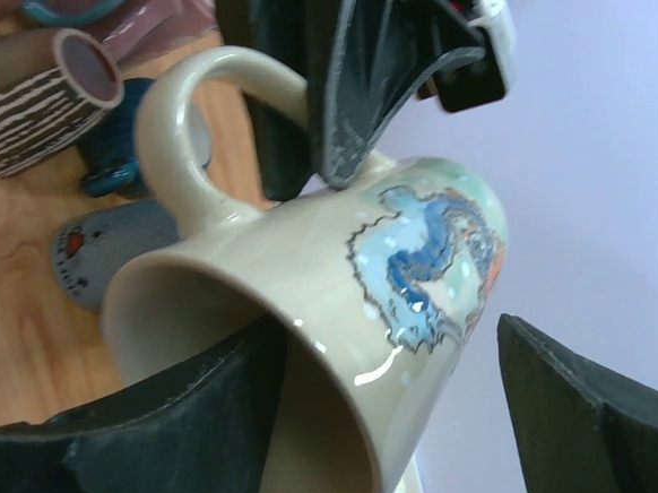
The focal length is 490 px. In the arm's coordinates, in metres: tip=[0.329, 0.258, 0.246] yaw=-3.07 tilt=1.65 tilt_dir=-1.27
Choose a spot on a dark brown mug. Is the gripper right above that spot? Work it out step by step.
Dark brown mug: pixel (19, 91)
Where the gripper would land: (377, 327)
Offset right in the image ≈ -0.097 m
Offset up in the image ≈ 0.132 m
Image right, in the arm's axes = (cos(yaw), sin(yaw)) = (cos(-3.07), sin(-3.07)) = (-0.997, -0.072)
Image up, in the arm's axes = (-sin(yaw), cos(yaw)) = (0.072, -0.997)
Move = offset right × image right + offset up × image up = -0.097 × (-0.997, -0.072) + 0.132 × (0.072, -0.997) = (0.106, -0.125) m
Target = tip + move = (0.329, 0.258) + (0.106, -0.125) = (0.435, 0.133) m
Length of the move = √(0.106² + (-0.125)²) = 0.164 m
Lined up (within 0.02 m)? 0.164 ≥ 0.02, so no
